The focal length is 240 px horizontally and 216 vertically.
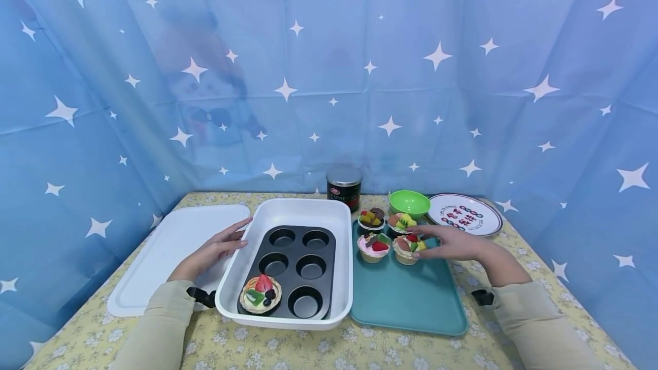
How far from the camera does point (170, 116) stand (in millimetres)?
667

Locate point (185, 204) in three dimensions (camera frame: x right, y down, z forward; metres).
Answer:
(-0.441, 0.069, 0.782)

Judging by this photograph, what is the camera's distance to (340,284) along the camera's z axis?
525mm

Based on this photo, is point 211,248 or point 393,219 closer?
point 211,248

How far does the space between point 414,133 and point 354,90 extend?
215mm

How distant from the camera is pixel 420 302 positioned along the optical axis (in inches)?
18.85

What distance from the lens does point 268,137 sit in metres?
0.731

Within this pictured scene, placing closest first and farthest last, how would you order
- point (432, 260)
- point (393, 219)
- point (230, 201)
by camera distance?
1. point (432, 260)
2. point (393, 219)
3. point (230, 201)

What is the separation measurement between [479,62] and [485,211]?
1.443ft

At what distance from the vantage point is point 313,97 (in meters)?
0.654

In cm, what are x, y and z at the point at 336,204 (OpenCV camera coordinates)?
(3.7, 5.9, 64.5)

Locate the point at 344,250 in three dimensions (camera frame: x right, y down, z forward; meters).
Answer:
(0.055, 0.178, 0.588)

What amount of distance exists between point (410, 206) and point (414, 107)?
0.990 ft

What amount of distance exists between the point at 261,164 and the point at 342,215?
0.328 meters

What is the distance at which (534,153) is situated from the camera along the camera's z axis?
1.998 feet

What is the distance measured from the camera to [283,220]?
647 millimetres

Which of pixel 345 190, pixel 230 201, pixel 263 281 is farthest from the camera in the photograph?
pixel 230 201

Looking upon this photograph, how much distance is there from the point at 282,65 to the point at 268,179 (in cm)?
37.4

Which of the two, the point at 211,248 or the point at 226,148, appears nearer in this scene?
the point at 211,248

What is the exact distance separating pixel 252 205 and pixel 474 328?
0.627 metres

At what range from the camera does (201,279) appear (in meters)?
0.516

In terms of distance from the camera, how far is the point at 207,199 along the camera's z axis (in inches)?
31.59

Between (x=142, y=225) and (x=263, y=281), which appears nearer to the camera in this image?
(x=263, y=281)
